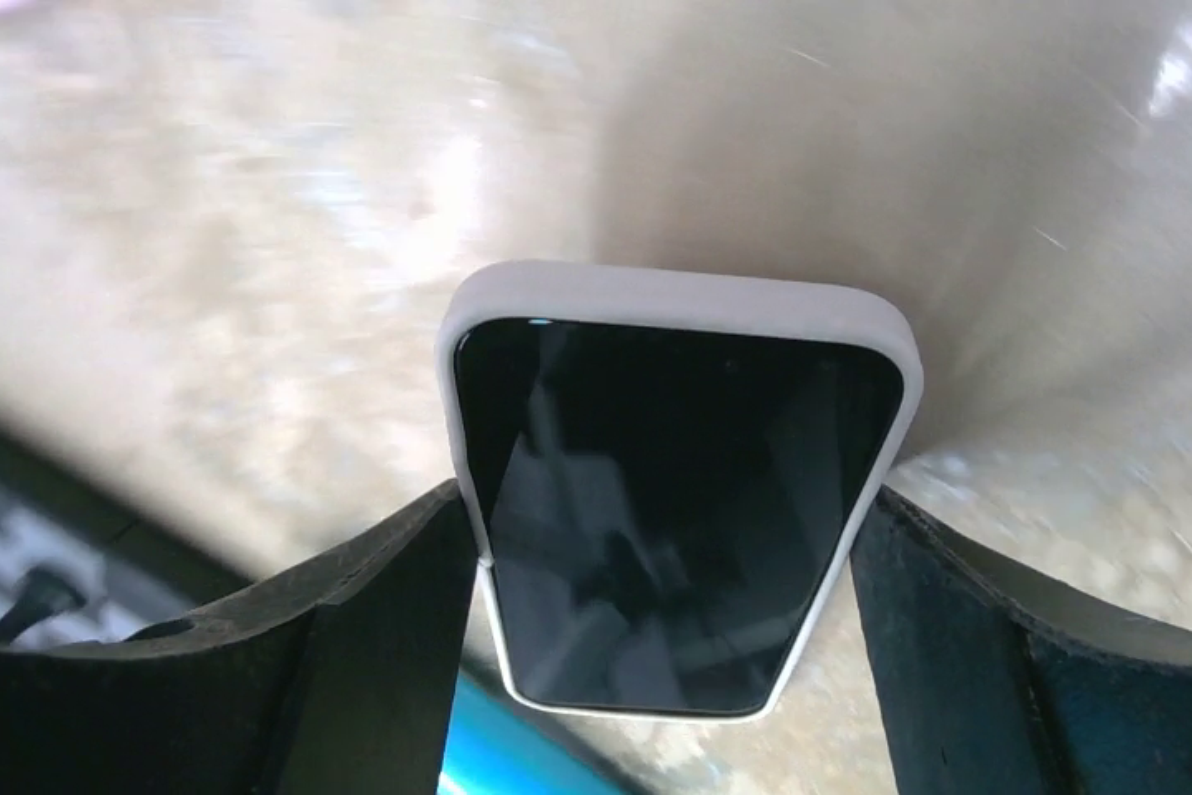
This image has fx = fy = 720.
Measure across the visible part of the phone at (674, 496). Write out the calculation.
True size ≈ 7.2 cm
Opposite edges: (458, 479), (866, 511)
Size in pixels = √((866 − 458)² + (511 − 479)²) = 409 px
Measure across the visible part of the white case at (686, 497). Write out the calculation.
True size ≈ 7.2 cm
Opposite edges: (459, 479), (866, 512)
Size in pixels = √((866 − 459)² + (512 − 479)²) = 408 px
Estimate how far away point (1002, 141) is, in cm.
10.7
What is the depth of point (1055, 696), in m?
0.068
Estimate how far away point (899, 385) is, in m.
0.105
